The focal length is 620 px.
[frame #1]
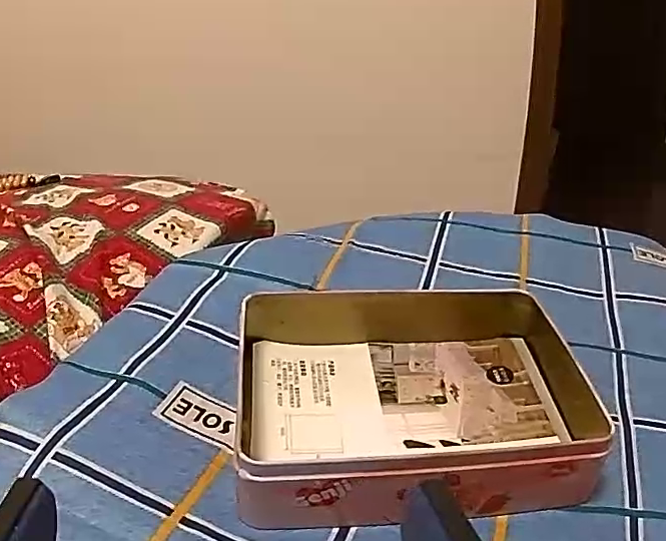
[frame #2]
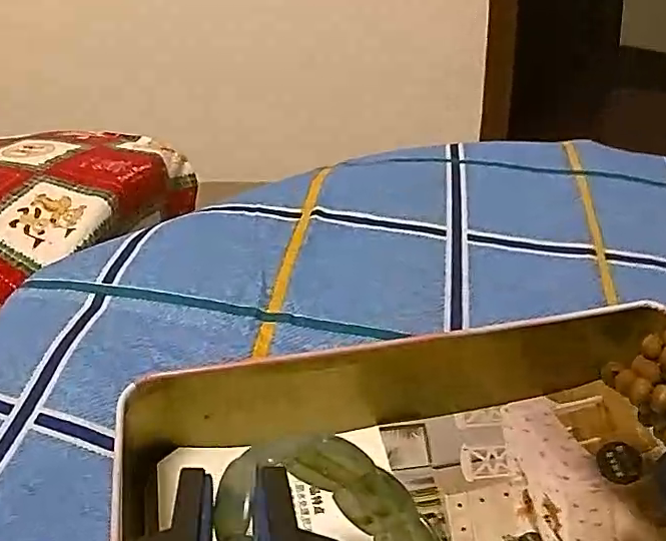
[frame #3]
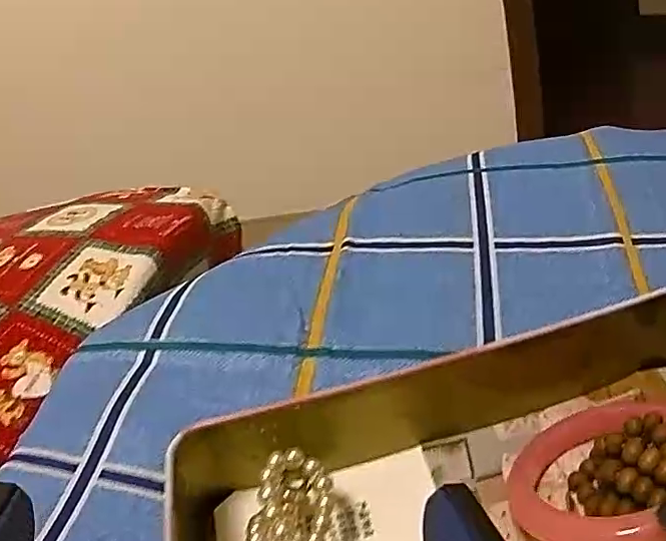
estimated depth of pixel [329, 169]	5 ft
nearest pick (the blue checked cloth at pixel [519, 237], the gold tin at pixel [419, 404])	the gold tin
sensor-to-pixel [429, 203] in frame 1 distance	5 ft
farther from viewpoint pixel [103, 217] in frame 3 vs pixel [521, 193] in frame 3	pixel [103, 217] in frame 3
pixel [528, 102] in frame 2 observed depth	8 ft
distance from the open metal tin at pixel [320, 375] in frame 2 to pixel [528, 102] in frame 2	8 ft
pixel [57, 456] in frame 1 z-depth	1 ft
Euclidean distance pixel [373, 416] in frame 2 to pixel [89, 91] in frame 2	4 ft
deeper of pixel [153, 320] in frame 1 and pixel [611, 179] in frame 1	pixel [611, 179] in frame 1
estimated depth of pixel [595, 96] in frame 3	8 ft
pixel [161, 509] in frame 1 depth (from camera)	1 ft
